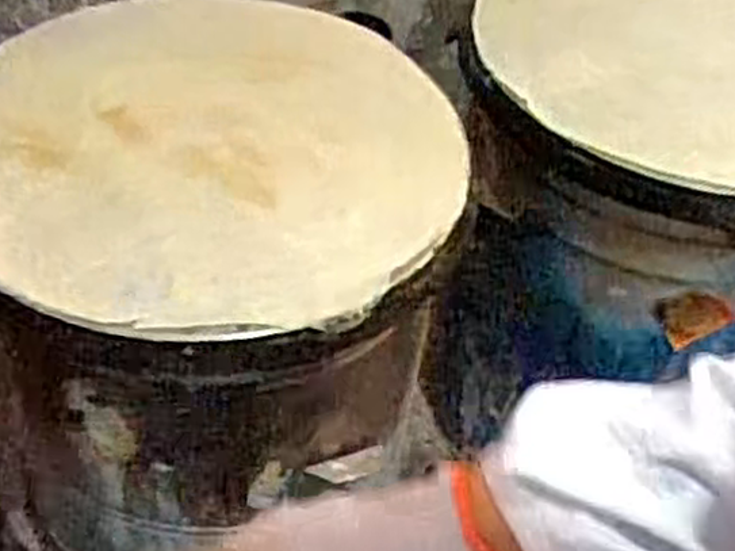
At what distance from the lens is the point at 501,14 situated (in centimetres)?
87.8

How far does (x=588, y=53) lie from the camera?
87.0 cm

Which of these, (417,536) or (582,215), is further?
(582,215)

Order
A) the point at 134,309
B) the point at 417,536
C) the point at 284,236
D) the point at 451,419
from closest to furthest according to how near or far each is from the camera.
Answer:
the point at 417,536
the point at 134,309
the point at 284,236
the point at 451,419

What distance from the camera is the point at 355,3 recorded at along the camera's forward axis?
1.535 m

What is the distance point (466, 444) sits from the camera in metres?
1.116

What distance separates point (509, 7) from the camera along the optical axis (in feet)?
2.913

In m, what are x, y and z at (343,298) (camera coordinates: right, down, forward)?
(-0.016, 0.015, 0.655)

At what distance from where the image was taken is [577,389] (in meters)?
0.463

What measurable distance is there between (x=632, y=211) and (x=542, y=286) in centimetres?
14.8

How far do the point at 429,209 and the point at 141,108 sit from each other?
0.227 meters

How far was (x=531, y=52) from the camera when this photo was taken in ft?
2.810

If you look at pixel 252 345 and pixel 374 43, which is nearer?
pixel 252 345

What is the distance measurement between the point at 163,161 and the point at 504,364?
442 millimetres

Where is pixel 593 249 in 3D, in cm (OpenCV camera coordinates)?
(18.8, -2.1, 86.5)

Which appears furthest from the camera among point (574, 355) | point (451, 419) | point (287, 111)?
point (451, 419)

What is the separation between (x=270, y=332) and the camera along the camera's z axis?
0.632 m

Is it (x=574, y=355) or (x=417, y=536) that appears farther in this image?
(x=574, y=355)

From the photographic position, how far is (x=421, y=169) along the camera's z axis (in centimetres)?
76.6

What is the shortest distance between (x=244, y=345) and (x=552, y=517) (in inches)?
10.55

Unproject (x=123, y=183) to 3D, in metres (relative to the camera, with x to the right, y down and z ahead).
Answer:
(-0.169, -0.064, 0.711)

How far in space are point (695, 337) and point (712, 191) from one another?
179 mm

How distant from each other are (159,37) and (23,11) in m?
0.527
